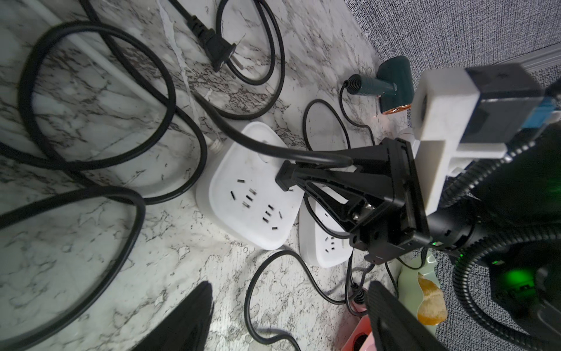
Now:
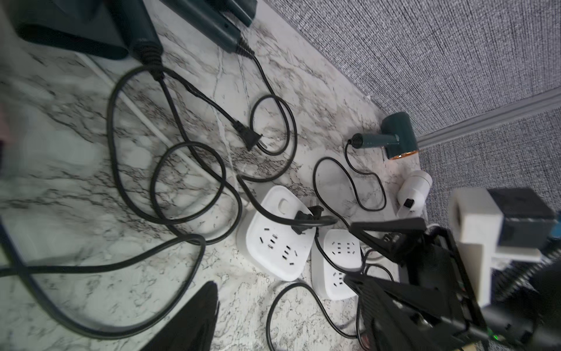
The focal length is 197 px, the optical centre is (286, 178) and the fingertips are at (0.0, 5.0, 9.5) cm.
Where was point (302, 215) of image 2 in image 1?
[289, 165]
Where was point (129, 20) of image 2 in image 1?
out of view
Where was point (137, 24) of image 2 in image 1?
out of view
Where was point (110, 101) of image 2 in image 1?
out of view
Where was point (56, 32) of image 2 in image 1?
out of view
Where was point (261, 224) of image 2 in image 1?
[233, 172]
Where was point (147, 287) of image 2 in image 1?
[38, 274]
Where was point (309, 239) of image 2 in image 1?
[298, 197]
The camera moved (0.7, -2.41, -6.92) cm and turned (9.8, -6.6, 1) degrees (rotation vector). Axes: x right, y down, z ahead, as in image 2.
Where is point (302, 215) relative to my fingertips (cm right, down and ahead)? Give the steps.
Match in image 1: (289, 165)
Lens distortion: small, but non-square pixels can throw off triangulation
Depth by eye: about 26.5 cm
Right of the camera: about 2.2 cm
Down from the camera: about 4.6 cm
Offset = (right, down, depth) - fingertips = (2.2, 4.6, 26.5) - (0.0, 5.0, 9.5) = (2.2, -0.4, 17.0) cm
Between the fingers? no
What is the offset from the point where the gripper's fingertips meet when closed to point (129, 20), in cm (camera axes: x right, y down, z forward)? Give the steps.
Match in image 1: out of view, so can't triangulate
Depth by eye: about 18.9 cm
Right of the camera: about -15.1 cm
Down from the camera: about -14.3 cm
Offset = (right, down, depth) - fingertips = (-15.1, -14.3, 18.9) - (0.0, 5.0, 9.5) = (-15.1, -19.3, 9.4) cm
Between the fingers? no
